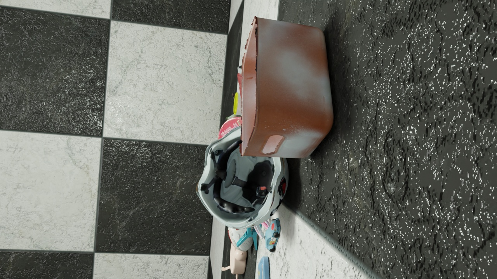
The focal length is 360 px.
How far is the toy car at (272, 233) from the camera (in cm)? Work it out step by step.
Edge pixels: (276, 218), (270, 251)
Actual size ≈ 9.6 cm
Size in pixels = √((276 - 270)² + (251 - 218)²) = 34 px
Distance from the camera = focal length × actual size / size in pixels = 360 × 9.6 / 34 = 101.6 cm
